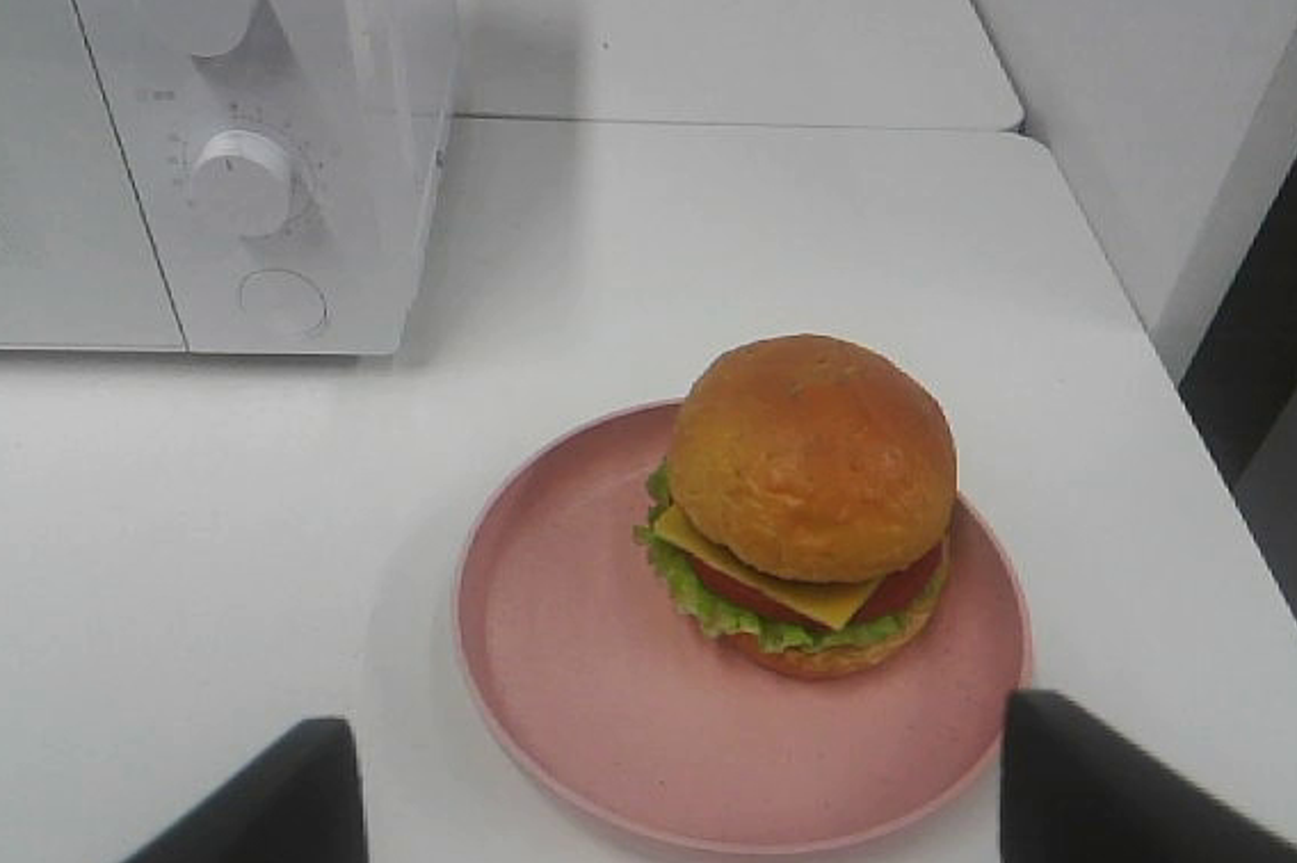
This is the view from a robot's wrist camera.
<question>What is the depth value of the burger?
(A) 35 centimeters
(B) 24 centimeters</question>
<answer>A</answer>
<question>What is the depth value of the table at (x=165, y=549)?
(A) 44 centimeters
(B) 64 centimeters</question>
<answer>A</answer>
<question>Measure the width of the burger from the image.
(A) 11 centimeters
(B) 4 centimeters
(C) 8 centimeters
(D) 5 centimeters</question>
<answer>A</answer>
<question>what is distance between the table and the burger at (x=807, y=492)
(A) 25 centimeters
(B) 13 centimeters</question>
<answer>A</answer>
